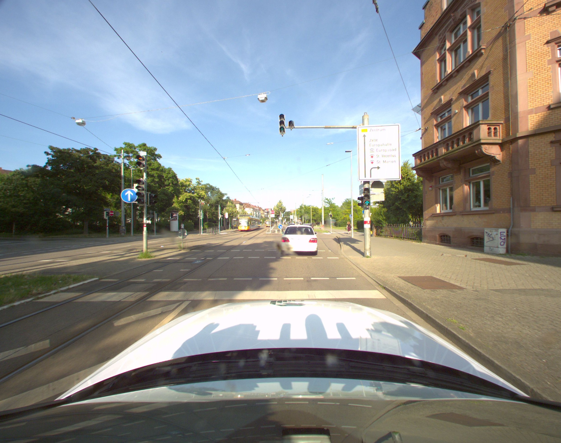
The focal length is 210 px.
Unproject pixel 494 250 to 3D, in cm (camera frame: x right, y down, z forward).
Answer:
(876, 126, 877)

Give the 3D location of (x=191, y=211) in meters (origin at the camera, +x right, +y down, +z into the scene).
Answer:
(-20.40, -1.90, 45.90)

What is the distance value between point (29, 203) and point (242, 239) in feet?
104

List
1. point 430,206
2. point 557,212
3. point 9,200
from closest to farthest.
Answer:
1. point 557,212
2. point 430,206
3. point 9,200

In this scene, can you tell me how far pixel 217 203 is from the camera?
64.9 metres

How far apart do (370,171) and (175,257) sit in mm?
9512

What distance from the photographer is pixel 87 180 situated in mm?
25058

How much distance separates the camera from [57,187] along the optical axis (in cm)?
2399

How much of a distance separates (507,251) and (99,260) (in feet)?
54.2

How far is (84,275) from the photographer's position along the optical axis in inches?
241

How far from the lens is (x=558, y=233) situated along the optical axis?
24.8 ft

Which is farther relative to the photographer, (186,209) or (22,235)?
(186,209)

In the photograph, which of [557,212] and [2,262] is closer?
[557,212]

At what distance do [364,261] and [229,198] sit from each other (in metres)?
65.1

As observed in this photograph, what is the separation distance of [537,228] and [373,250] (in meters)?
5.99

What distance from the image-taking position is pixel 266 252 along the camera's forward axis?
1071 centimetres

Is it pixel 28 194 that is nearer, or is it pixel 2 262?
pixel 2 262

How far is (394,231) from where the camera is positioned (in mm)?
17543

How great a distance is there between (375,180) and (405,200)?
31798 millimetres

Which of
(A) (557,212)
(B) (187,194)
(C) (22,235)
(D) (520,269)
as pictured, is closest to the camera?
(D) (520,269)

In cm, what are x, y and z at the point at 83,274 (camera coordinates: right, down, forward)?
(-598, 159, 623)

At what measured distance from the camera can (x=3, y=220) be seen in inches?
1143

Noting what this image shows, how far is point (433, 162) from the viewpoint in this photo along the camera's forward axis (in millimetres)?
11804
